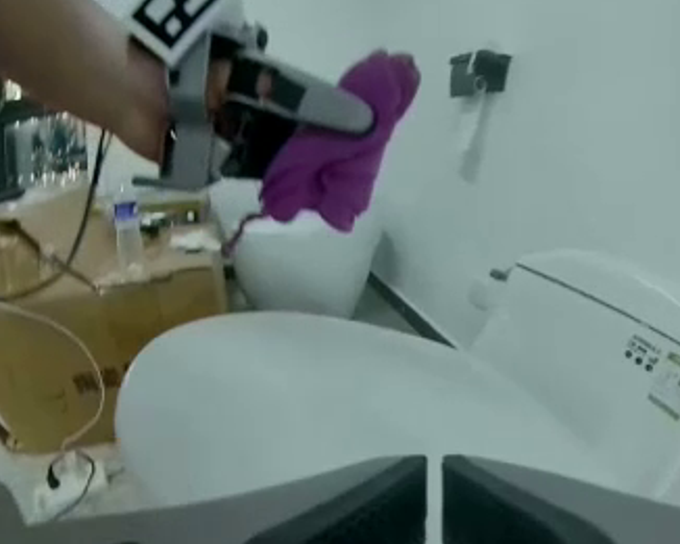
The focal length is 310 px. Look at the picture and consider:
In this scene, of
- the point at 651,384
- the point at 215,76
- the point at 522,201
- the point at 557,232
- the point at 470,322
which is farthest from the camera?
the point at 470,322

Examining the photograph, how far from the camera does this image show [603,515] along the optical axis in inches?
1.64

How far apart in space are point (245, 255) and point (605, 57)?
1379 mm

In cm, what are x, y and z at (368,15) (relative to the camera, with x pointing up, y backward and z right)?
(147.8, -157.5, 7.7)

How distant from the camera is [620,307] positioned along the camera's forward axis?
0.301 m

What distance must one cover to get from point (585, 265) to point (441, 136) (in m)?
0.910

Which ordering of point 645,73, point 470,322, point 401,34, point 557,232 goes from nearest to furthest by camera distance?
point 645,73, point 557,232, point 470,322, point 401,34

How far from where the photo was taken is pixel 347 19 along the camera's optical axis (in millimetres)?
1567

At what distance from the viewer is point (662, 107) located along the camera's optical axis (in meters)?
0.380

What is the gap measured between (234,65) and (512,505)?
26.9 centimetres

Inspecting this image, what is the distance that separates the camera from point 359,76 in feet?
0.720

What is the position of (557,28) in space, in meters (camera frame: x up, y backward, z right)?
(0.677, -0.591, 0.522)

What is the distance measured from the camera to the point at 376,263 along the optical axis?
66.82 inches

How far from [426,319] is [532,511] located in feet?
4.198

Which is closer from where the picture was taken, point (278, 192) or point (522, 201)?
point (278, 192)

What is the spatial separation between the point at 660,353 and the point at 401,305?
1223 mm

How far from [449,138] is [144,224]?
3.727 ft

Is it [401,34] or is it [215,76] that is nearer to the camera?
[215,76]

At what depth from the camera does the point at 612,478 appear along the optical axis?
0.253m

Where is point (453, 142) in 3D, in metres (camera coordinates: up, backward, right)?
(0.476, -1.042, 0.387)

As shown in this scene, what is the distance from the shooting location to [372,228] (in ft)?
4.517

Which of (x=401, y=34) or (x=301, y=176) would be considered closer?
(x=301, y=176)

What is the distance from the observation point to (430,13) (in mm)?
1118
